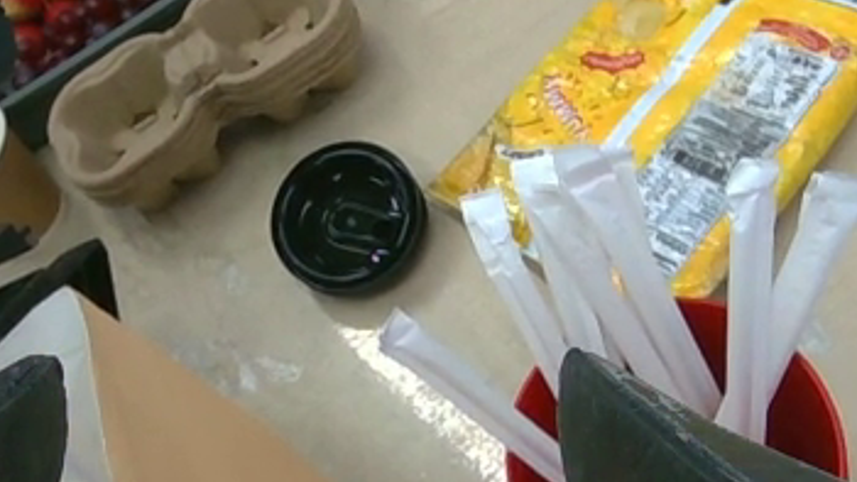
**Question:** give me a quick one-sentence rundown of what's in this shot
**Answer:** A tabletop with a black cup lid, a red cup of paper-wrapped straws, a yellow snack bag, a brown molded-pulp cup carrier and part of a brown paper item, with dark gripper fingers at the bottom edge.

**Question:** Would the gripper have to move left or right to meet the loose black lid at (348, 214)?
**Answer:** right

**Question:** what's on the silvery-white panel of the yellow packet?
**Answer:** dark printed text, too blurry to read

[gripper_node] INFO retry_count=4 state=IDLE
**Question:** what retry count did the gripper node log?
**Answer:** The gripper node logged a retry count of 4.

